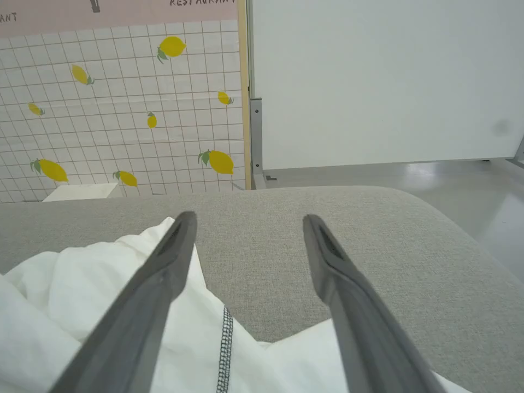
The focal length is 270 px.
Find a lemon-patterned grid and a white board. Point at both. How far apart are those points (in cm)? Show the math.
Lemon-patterned grid: pixel (68, 96), depth ≈ 81.1 cm
White board: pixel (400, 81), depth ≈ 94.2 cm
Gap in the image plane ≈ 110.9 cm
Depth gap = 94.2 − 81.1 = 13.1 cm
Distance = √(gap in the image plane² + depth gap²) = √(110.9² + 13.1²) = 111.7 cm
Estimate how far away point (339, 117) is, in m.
1.010
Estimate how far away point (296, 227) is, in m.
0.338
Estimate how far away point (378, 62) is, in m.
0.910
